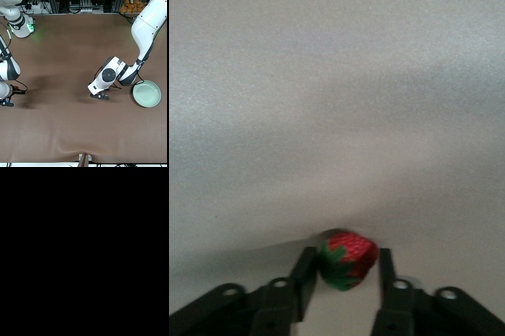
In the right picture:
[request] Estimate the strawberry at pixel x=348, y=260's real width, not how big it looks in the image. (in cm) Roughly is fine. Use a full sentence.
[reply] The strawberry at pixel x=348, y=260 is approximately 3 centimeters in width.
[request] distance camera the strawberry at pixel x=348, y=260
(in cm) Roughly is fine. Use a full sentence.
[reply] Relative to the camera, the strawberry at pixel x=348, y=260 sits at a depth of 15 centimeters.
